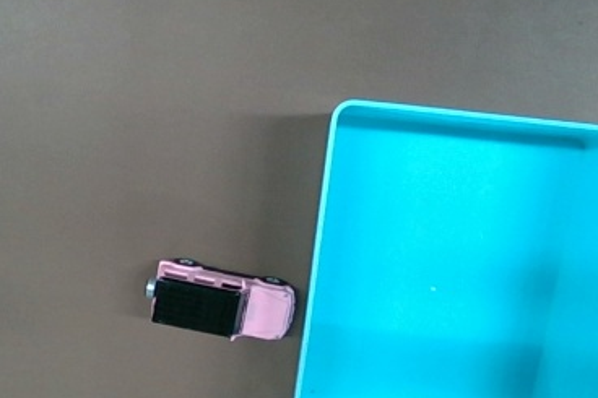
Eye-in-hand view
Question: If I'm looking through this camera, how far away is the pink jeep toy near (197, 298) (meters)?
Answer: 0.508 m.

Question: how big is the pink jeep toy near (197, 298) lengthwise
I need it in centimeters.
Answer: 12.2 cm.

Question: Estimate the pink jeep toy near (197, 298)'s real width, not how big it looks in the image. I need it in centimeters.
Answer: 5.1 cm.

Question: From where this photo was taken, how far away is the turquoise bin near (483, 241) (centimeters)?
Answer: 53.1 cm.

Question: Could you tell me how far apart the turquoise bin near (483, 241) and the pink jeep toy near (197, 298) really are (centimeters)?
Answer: 24.6 cm.

